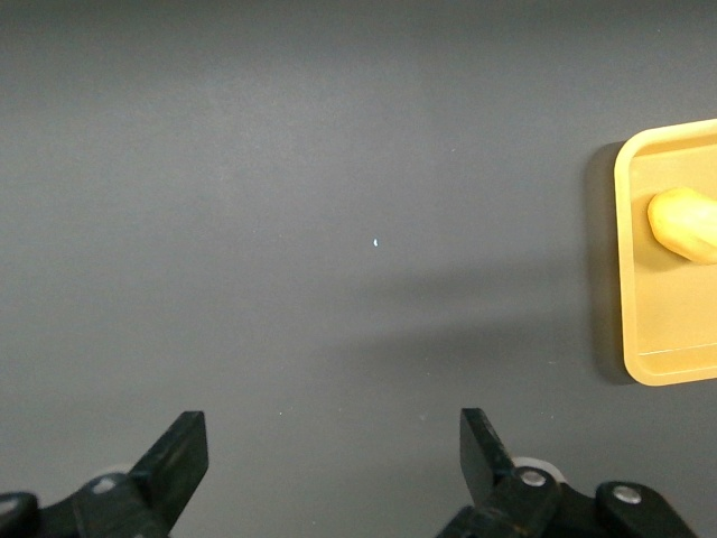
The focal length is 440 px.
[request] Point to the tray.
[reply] (632, 258)
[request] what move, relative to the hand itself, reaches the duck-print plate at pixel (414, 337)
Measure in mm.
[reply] The camera can't see the duck-print plate from here.
